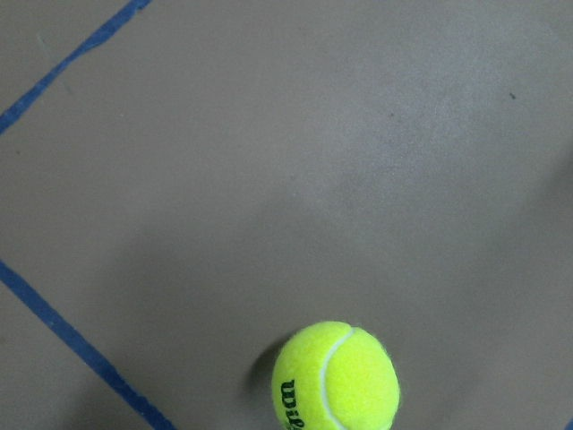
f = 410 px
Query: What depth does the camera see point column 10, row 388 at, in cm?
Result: Looks like 24.9 centimeters.
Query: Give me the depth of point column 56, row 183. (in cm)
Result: 26.3 centimeters, roughly.
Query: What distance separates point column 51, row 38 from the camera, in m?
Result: Roughly 0.272 meters.
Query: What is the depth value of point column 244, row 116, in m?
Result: Point column 244, row 116 sits about 0.274 meters away.
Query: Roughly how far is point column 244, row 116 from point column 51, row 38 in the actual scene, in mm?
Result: Roughly 137 millimeters.
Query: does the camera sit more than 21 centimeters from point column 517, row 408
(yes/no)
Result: yes
